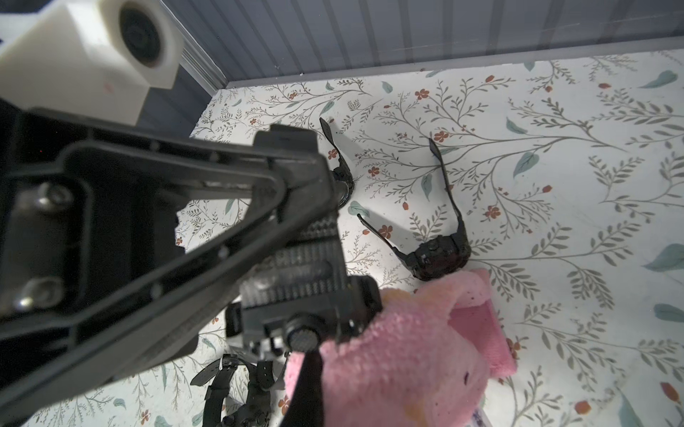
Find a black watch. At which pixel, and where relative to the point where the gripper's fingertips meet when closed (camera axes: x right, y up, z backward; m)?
(439, 257), offset (0.091, 0.013, -0.108)

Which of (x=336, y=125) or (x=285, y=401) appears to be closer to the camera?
(x=285, y=401)

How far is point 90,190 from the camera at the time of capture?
62 mm

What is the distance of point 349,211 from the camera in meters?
0.31

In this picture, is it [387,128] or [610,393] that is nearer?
[610,393]

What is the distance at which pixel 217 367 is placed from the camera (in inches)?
10.66

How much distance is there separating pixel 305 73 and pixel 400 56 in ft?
0.69

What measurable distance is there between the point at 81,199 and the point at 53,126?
1.9 cm

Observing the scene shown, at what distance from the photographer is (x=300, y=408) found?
0.06m

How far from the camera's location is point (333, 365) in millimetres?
72

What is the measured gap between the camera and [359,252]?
0.932 feet

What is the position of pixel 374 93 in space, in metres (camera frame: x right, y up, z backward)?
(0.069, 0.173, -0.381)

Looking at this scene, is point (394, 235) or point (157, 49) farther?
point (394, 235)

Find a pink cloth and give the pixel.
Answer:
(400, 351)

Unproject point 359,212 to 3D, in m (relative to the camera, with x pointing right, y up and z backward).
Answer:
(0.035, -0.003, -0.305)

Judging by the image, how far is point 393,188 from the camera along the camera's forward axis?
300 millimetres

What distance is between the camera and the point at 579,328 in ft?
0.61

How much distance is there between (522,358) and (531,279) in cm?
6.1

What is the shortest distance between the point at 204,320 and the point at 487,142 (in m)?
0.32
